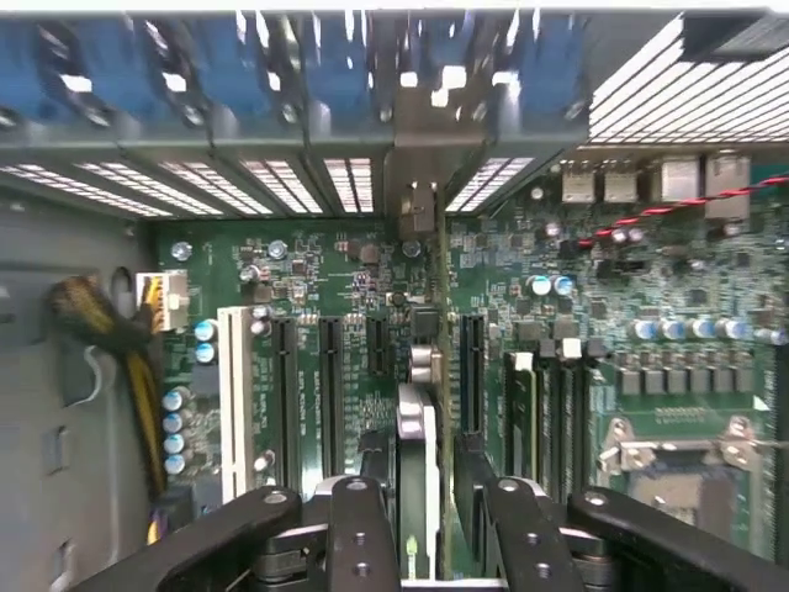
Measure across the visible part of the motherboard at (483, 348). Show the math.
Real size ≈ 26.4 cm
Edges: (188, 325), (775, 372)
Size in pixels = sqrt((775 - 188)^2 + (372 - 325)^2) = 589 px
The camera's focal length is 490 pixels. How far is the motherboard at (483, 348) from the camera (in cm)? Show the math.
Distance = focal length * real size / size in pixels = 490 * 26.4 / 589 = 22.0 cm
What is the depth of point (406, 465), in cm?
12.3
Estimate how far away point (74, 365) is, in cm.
16.2
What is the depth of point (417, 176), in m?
0.138
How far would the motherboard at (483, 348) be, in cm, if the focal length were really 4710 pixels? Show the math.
Distance = focal length * real size / size in pixels = 4710 * 26.4 / 589 = 211.1 cm
